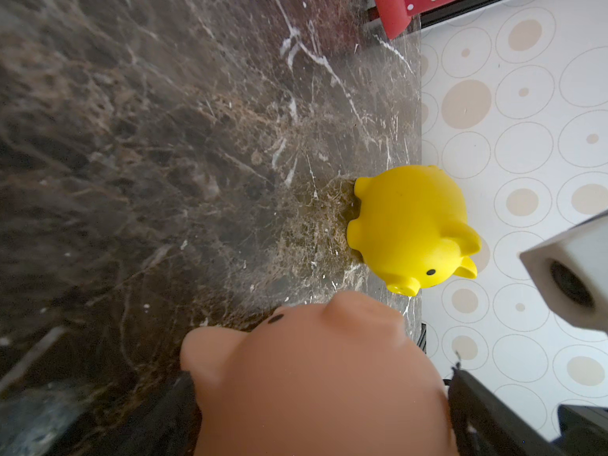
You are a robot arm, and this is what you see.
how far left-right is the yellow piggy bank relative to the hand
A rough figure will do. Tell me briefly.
Something like 8 cm right.
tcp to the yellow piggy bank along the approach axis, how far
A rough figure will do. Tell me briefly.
13 cm more.
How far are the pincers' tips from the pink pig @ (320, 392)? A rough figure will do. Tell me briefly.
Looks like 2 cm.
